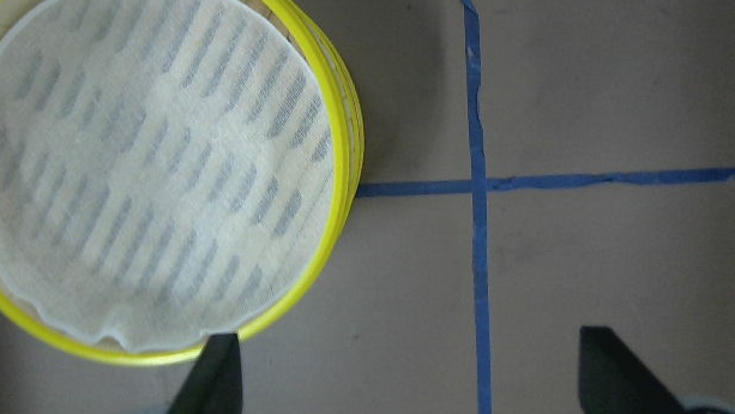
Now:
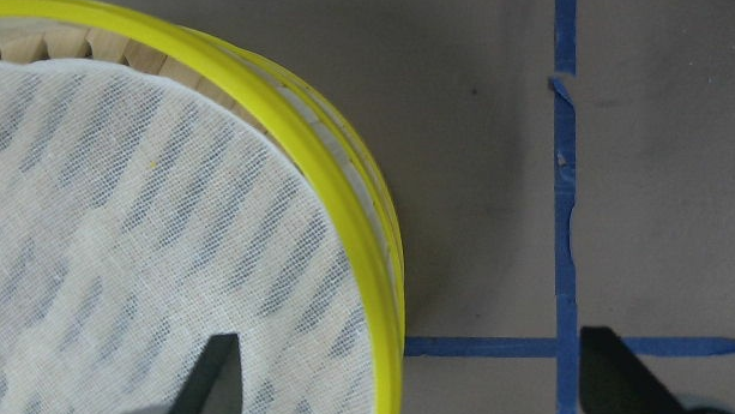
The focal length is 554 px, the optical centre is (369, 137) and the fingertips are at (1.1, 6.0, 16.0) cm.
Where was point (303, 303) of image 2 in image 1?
[294, 128]
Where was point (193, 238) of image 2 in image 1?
[224, 90]
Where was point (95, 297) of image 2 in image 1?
[164, 130]
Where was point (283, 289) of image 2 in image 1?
[281, 120]
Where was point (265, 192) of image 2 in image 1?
[267, 59]
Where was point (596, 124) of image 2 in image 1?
[493, 27]
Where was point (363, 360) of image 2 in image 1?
[332, 161]
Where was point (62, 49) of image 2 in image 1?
out of view
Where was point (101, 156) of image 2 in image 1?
[165, 40]
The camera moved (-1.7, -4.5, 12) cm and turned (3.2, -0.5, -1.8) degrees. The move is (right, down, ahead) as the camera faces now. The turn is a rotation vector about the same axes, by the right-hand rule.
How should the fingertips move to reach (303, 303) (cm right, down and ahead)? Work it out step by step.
In image 1: (294, 128)
Lens distortion: small
Corrected for the turn = (294, 128) rotated by (-3.2, 0.5, 1.8) degrees = (299, 157)
Parallax in y = 157 − 303 = -146 px
Pixels from centre = 157 − 137 = 20 px
Depth = (focal length × move down − pixels from centre × move ahead) / parallax = (554 × (-4.5) − 20 × 12) / (-146) = (-2493 − 240) / (-146) = -2733 / (-146) = 18.7 cm
Right of the camera = (x − centre x) × depth / focal length = (303 − 369) × 18.7 / 554 = -2.2 cm
Down from the camera = (y − centre y) × depth / focal length = (303 − 137) × 18.7 / 554 = 5.6 cm
Offset = (right, down, depth) − fingertips = (-2.2, 5.6, 18.7) − (1.1, 6.0, 16.0) = (-3.3, -0.4, 2.7) cm
If I closed now, would that point be between the fingertips? no
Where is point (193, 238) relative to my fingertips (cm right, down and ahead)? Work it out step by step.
In image 1: (224, 90)
Lens distortion: small
Corrected for the turn = (224, 90) rotated by (-3.2, 0.5, 1.8) degrees = (231, 117)
Parallax in y = 117 − 238 = -121 px
Pixels from centre = 117 − 137 = -20 px
Depth = (focal length × move down − pixels from centre × move ahead) / parallax = (554 × (-4.5) − (-20) × 12) / (-121) = (-2493 − (-240)) / (-121) = -2253 / (-121) = 18.6 cm
Right of the camera = (x − centre x) × depth / focal length = (193 − 369) × 18.6 / 554 = -5.9 cm
Down from the camera = (y − centre y) × depth / focal length = (238 − 137) × 18.6 / 554 = 3.4 cm
Offset = (right, down, depth) − fingertips = (-5.9, 3.4, 18.6) − (1.1, 6.0, 16.0) = (-7.0, -2.6, 2.6) cm
If I closed now, would that point be between the fingertips? no
